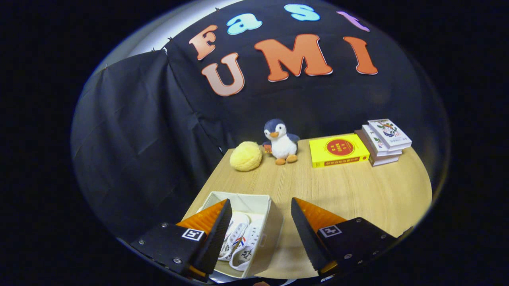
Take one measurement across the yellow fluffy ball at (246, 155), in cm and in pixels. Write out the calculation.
Physical span ≈ 14.3 cm
Endpoints: (232, 152), (261, 160)
Span in the image = √((261 − 232)² + (160 − 152)²) = 30 px
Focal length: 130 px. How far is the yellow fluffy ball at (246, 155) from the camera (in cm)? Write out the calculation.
Distance = focal length × physical span / span in the image = 130 × 14.3 / 30 = 62.0 cm
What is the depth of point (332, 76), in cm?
48.9
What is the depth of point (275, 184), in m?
0.505
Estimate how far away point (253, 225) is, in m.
0.339
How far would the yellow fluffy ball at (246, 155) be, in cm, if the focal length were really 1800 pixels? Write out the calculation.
Distance = focal length × physical span / span in the image = 1800 × 14.3 / 30 = 858.0 cm
